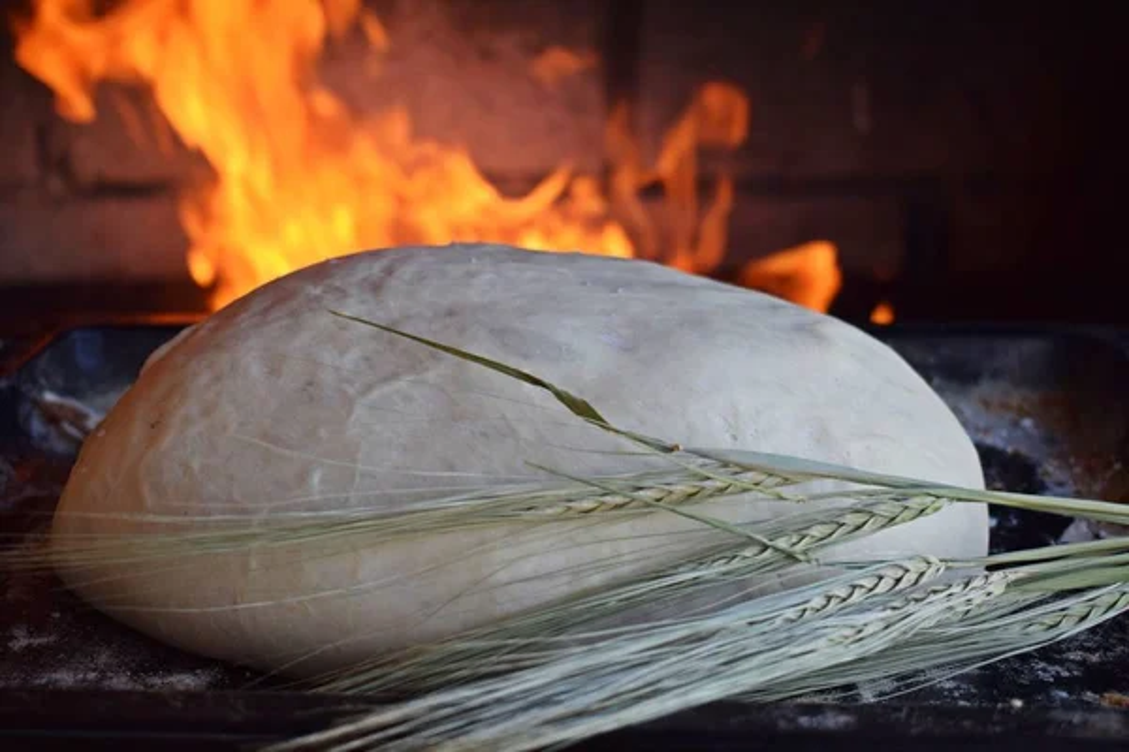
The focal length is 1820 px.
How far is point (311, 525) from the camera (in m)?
0.49
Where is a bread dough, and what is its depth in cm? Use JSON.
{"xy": [461, 433], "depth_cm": 51.4}
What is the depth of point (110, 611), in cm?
54.6
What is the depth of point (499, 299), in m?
0.56
